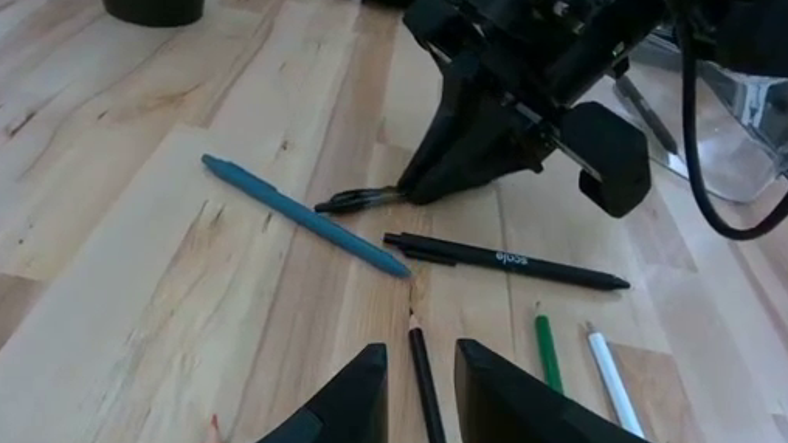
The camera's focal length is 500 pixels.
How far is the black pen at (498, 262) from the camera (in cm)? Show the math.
Physical size ≈ 14.7 cm
Edge pixels: (383, 240), (628, 287)
Size in the image = √((628 - 383)² + (287 - 240)²) = 249 px
Depth = focal length × physical size / size in the image = 500 × 14.7 / 249 = 29.5 cm
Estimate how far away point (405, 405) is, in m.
0.217
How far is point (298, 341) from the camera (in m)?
0.230
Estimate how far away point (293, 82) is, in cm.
40.1
